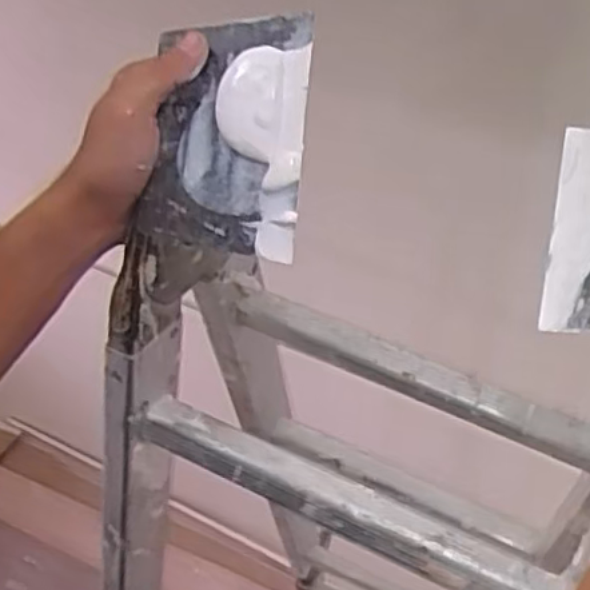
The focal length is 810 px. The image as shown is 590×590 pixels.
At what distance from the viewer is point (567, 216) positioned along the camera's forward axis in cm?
45.6

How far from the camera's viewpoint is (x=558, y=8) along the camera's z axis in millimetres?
1088

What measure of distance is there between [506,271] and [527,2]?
1.839 ft

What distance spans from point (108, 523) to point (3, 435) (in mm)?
2308

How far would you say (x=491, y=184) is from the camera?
1421 millimetres

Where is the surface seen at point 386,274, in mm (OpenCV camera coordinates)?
(183, -41, 1614)

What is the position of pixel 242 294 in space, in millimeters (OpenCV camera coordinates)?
(-41, 0, 636)

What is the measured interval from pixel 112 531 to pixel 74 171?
298 millimetres

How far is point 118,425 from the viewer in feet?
1.820

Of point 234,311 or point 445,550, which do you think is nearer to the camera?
point 445,550

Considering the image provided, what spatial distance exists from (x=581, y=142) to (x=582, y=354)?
1.161 m

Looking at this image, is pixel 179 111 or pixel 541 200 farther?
pixel 541 200

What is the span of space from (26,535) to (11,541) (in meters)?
0.046

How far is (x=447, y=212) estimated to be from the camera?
58.67 inches

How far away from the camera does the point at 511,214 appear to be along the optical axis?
4.746ft

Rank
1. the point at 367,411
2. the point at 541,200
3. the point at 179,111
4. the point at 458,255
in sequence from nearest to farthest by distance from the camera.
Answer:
the point at 179,111 < the point at 541,200 < the point at 458,255 < the point at 367,411

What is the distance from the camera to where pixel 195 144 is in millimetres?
466

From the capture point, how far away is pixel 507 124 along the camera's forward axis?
1.313 meters

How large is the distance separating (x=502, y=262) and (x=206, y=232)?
3.772ft

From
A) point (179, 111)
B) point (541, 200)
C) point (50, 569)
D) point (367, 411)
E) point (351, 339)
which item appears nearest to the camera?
point (179, 111)

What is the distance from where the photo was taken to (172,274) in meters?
0.530

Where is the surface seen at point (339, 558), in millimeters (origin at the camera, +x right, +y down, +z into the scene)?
(73, 428, 1302)

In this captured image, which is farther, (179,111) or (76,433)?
(76,433)
